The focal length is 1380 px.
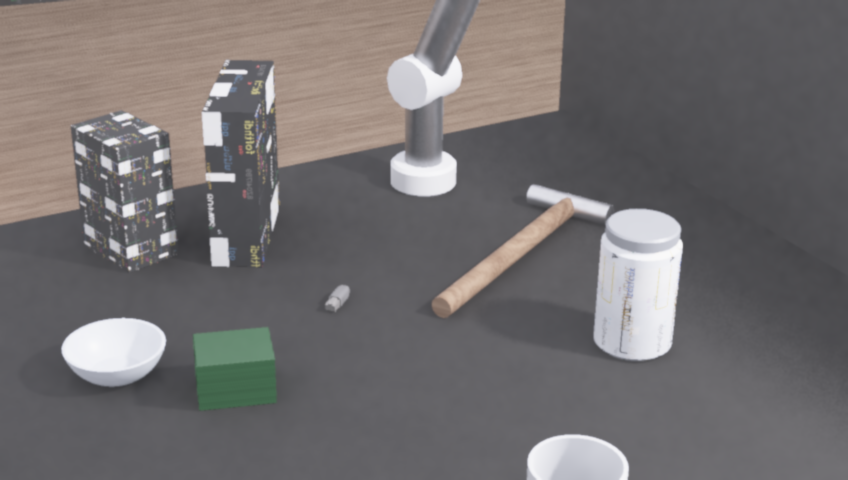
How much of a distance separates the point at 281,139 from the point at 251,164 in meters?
1.993

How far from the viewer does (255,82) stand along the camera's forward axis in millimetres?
1609

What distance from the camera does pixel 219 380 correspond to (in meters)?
1.341

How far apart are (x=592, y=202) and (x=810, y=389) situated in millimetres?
421

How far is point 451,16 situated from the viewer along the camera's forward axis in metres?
1.669

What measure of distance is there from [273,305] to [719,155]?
623mm

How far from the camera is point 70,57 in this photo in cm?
406.1

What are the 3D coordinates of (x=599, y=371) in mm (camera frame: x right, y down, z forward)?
(181, 136, 1426)

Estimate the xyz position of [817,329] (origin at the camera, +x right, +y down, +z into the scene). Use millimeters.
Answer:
(429, 98, 1507)

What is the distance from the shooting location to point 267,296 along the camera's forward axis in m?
1.556

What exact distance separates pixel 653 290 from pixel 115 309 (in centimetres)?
58.7

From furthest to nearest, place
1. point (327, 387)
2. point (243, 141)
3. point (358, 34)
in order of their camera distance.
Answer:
1. point (358, 34)
2. point (243, 141)
3. point (327, 387)

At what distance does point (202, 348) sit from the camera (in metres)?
1.357

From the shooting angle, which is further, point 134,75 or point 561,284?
point 134,75

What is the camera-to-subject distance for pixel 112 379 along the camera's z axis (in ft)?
4.459

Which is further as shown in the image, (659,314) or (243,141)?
(243,141)

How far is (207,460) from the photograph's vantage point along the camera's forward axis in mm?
1281
